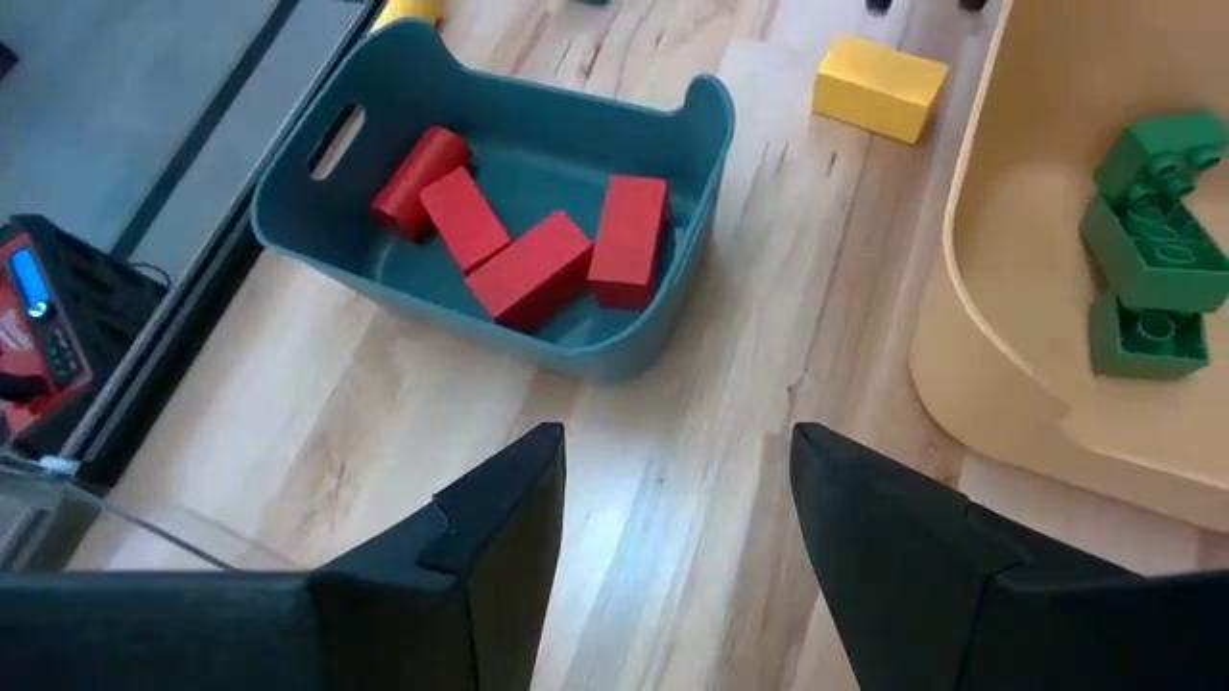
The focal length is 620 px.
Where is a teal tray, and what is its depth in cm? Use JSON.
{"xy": [557, 137], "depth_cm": 34.8}
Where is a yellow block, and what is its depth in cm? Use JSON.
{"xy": [876, 83], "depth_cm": 31.7}
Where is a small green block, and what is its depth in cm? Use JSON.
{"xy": [1162, 262], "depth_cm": 24.4}
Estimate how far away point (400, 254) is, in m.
0.356
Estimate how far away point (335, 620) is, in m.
0.039
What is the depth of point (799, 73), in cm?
36.4
